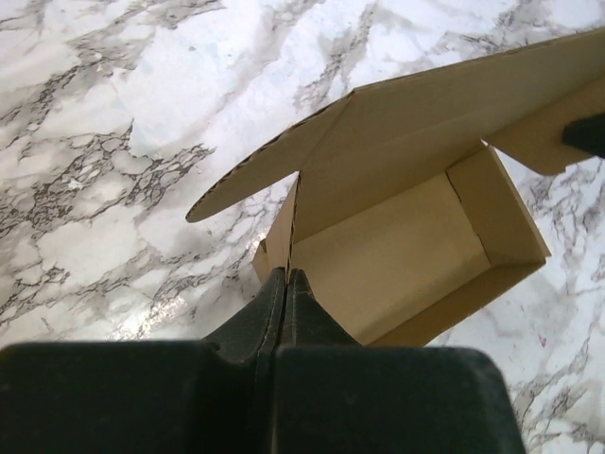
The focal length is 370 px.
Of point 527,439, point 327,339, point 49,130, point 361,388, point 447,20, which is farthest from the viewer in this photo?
point 447,20

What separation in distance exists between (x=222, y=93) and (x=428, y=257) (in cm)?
19.8

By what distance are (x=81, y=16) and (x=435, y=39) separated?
0.29 metres

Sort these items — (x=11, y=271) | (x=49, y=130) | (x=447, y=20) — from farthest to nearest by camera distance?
(x=447, y=20) → (x=49, y=130) → (x=11, y=271)

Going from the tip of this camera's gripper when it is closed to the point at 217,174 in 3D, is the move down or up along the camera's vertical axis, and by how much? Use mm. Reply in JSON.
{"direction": "up", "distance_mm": 59}

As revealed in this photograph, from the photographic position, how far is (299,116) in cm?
28.6

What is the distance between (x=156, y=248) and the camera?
0.796 feet

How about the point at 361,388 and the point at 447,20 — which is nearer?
the point at 361,388

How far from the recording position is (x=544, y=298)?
0.31m

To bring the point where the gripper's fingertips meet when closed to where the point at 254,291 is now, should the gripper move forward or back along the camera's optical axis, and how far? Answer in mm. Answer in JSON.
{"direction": "forward", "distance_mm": 103}

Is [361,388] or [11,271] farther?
[11,271]

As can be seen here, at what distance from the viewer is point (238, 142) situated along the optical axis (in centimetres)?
27.0

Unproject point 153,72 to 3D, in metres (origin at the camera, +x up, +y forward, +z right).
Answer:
(0.115, 0.265, -0.109)

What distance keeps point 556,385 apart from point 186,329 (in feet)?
0.95

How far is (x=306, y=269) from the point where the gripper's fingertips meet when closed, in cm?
10.8

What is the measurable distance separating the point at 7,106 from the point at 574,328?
1.499 feet

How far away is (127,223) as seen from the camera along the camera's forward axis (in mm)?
241

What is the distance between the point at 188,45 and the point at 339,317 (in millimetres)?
229

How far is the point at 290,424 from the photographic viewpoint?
0.03m

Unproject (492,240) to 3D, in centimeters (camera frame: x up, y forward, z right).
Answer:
(-0.7, 28.3, 14.5)

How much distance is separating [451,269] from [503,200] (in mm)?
63

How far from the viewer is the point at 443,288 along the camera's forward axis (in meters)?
0.28

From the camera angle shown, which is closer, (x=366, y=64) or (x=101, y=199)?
(x=101, y=199)

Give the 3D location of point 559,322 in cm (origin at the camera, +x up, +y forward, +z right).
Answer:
(-7.6, 30.7, 21.3)

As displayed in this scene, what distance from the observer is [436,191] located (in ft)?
0.96

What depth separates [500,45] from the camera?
35.2cm

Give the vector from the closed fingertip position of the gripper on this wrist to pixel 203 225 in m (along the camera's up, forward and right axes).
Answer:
(0.023, 0.103, -0.063)
